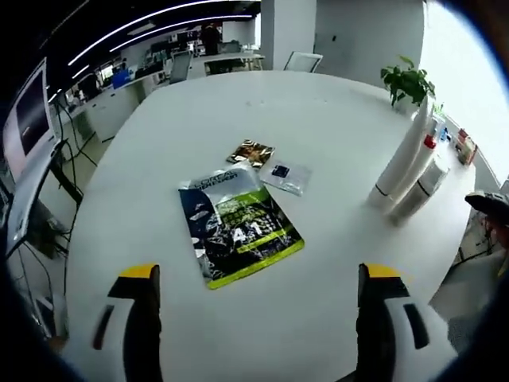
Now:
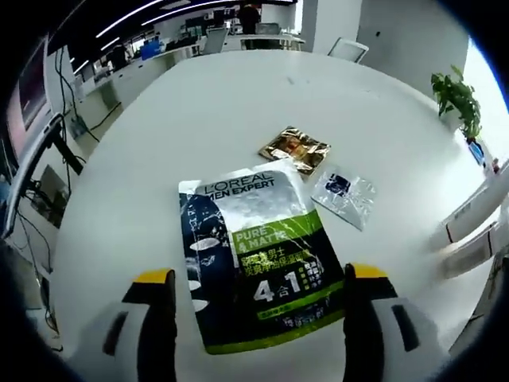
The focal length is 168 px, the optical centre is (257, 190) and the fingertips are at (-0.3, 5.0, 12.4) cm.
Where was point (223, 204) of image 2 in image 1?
[208, 191]
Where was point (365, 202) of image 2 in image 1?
[301, 179]
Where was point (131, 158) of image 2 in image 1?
[132, 173]
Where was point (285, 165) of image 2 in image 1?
[244, 164]
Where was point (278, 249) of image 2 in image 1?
[244, 210]
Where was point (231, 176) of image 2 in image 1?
[211, 175]
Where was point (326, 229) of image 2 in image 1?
[273, 197]
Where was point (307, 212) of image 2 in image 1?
[260, 189]
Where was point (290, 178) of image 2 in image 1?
[248, 172]
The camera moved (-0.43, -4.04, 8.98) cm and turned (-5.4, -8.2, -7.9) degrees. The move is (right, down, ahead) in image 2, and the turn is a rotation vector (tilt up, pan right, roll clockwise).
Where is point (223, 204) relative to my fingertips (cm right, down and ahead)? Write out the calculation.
Match in image 1: (208, 191)
Lens distortion: small
Corrected for the turn = (208, 191) rotated by (5.4, 8.2, 7.9) degrees = (234, 170)
Parallax in y = 170 - 204 = -34 px
Pixels from centre = 170 - 190 = -20 px
Depth = (focal length * move down - pixels from centre * move ahead) / parallax = (168 * (-4.04) - (-20) * 8.98) / (-34) = (-678.72 - (-179.6)) / (-34) = -499.12 / (-34) = 14.7 cm
Right of the camera = (x - centre x) * depth / focal length = (223 - 257) * 14.7 / 168 = -3.0 cm
Down from the camera = (y - centre y) * depth / focal length = (204 - 190) * 14.7 / 168 = 1.2 cm
From the fingertips = (right, down, depth) - fingertips = (-3.0, 1.2, 14.7) - (-0.3, 5.0, 12.4) = (-2.7, -3.8, 2.3) cm
If I closed now, would that point be between the fingertips? no
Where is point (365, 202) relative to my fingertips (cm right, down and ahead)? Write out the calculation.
Match in image 1: (301, 179)
Lens distortion: too large to triangulate
Depth by eye ~ 14.7 cm
Right of the camera ~ 11.1 cm
Down from the camera ~ 1.2 cm
From the fingertips = (right, down, depth) - fingertips = (11.1, 1.2, 14.7) - (-0.3, 5.0, 12.4) = (11.4, -3.8, 2.3) cm
If I closed now, would that point be between the fingertips? no
